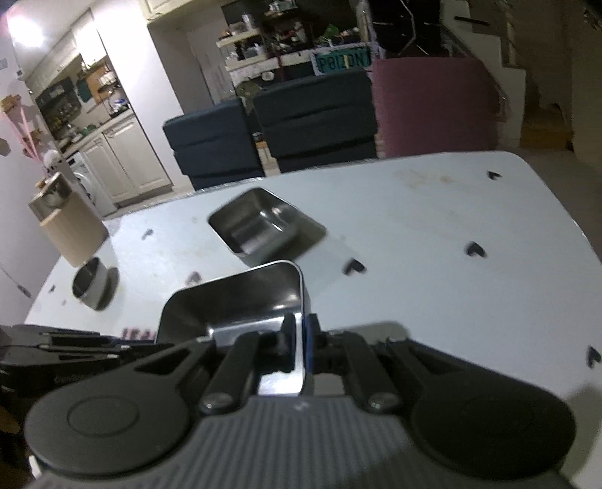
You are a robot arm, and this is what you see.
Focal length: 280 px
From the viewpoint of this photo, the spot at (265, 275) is 18.7 cm away.
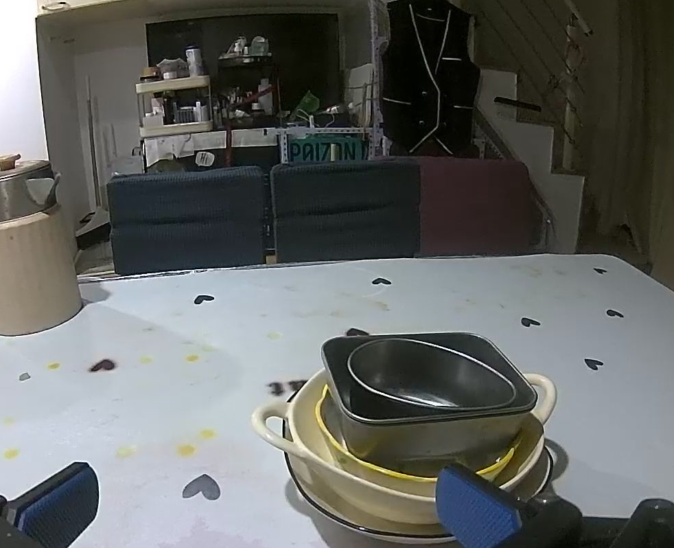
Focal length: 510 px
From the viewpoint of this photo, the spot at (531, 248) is 238.3 cm away.
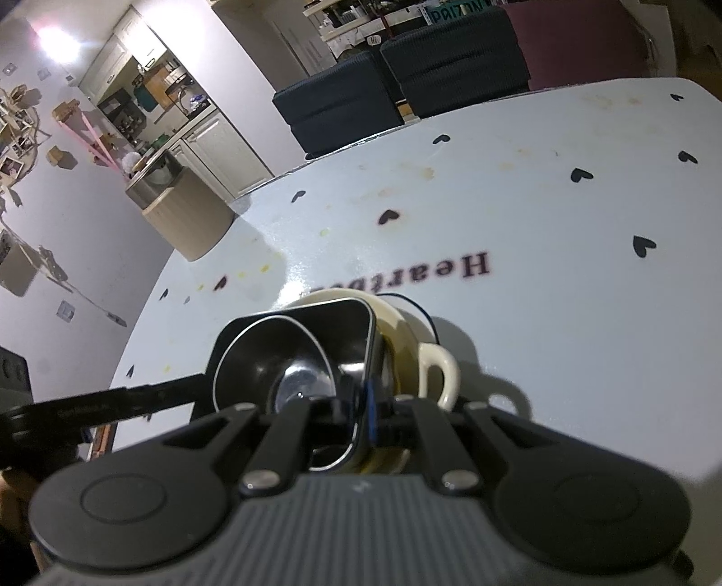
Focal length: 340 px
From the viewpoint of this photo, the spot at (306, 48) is 179.9 cm away.
